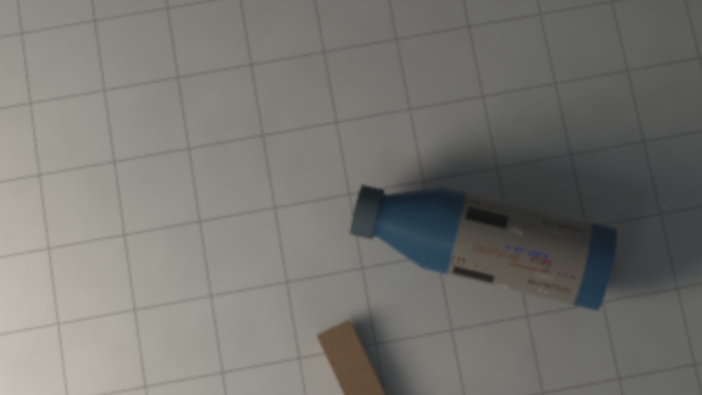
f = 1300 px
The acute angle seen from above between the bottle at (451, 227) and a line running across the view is 14°.
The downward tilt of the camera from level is 79°.
